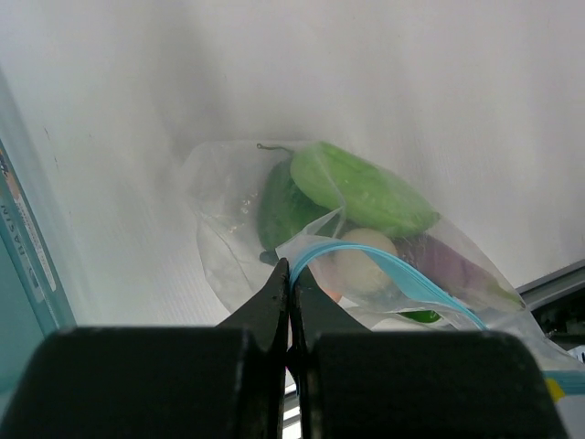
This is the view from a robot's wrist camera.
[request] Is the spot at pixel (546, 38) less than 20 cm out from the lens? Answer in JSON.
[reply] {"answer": false}
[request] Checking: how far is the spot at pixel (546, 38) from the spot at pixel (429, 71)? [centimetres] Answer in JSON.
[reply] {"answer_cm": 15}
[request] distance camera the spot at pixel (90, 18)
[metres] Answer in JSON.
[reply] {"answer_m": 0.30}
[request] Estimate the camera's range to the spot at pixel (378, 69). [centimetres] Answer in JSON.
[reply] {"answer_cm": 36}
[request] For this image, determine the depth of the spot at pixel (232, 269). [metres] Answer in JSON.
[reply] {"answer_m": 0.34}
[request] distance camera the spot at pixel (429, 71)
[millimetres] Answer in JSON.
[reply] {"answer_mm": 372}
